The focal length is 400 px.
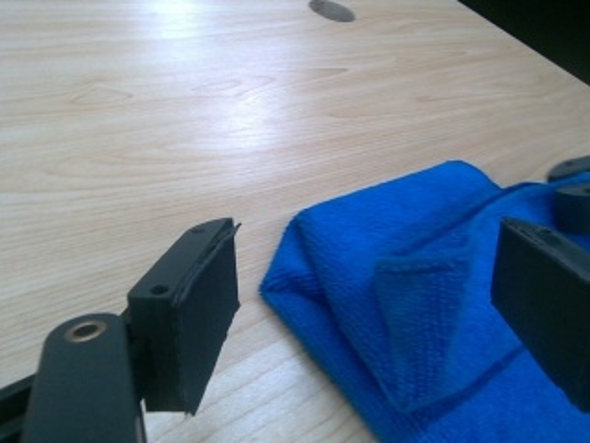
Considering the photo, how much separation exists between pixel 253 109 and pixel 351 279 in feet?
0.50

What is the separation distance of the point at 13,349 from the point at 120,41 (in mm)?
218

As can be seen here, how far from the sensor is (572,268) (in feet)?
0.23

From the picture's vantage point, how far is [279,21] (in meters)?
0.36

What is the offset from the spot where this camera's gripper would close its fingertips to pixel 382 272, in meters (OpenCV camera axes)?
(0.010, 0.009, 0.013)

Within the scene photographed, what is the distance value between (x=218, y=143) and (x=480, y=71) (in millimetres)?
303

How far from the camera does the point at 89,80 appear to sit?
0.24m

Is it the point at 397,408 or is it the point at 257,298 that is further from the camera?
the point at 257,298

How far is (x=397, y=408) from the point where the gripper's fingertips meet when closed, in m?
0.07

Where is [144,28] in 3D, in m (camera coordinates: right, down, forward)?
(-0.109, -0.140, 0.298)

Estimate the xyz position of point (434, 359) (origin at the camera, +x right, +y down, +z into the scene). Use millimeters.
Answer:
(42, 42, 118)

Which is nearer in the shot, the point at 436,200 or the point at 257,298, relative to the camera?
the point at 257,298

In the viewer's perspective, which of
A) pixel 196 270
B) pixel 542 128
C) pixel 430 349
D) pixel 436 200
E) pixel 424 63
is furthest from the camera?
pixel 424 63

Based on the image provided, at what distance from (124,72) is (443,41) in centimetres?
33.1

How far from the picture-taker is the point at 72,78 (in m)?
0.24

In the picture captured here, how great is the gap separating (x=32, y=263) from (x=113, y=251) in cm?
2.8

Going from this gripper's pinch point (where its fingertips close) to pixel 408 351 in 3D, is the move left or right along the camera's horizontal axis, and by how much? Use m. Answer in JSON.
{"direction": "right", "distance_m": 0.019}

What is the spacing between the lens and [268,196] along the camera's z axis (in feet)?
0.70

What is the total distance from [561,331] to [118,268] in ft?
0.51

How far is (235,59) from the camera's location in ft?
0.98

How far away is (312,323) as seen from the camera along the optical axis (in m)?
0.16

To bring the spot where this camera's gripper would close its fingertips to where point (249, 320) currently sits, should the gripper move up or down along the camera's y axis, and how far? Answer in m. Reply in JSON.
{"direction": "down", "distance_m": 0.033}

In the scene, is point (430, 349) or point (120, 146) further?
point (120, 146)

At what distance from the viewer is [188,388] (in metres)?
0.07

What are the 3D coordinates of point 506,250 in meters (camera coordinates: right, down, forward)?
(0.050, 0.007, 0.091)

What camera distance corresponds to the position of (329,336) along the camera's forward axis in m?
0.16

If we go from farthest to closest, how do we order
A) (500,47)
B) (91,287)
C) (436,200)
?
1. (500,47)
2. (436,200)
3. (91,287)
